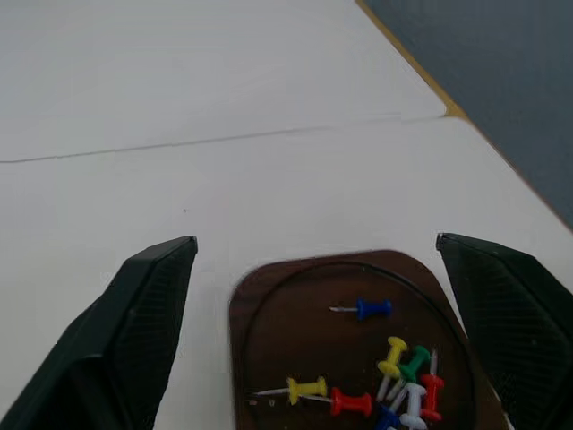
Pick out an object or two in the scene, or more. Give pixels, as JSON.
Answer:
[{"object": "tray", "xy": [295, 358]}]

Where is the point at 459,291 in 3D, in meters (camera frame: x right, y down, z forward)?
(0.047, 0.020, 0.092)

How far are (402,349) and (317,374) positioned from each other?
1.46 inches

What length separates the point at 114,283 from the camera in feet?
0.23

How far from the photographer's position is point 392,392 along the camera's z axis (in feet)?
0.45

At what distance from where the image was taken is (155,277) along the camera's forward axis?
7.1 cm

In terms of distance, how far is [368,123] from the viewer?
0.832 ft

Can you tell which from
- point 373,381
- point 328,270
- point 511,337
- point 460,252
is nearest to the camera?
point 511,337

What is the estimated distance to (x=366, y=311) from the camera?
0.504 feet

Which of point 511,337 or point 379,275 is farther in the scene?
point 379,275

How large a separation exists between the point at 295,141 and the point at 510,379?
18.7 centimetres

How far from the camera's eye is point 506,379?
0.237 feet

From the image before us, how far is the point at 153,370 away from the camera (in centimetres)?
6.9

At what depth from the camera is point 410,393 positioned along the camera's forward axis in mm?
133

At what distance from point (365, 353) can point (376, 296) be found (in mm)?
26

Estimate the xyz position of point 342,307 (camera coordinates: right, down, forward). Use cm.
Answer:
(2.7, 4.1, 15.6)

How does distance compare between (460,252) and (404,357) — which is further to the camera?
(404,357)

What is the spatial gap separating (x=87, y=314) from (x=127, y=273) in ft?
0.04
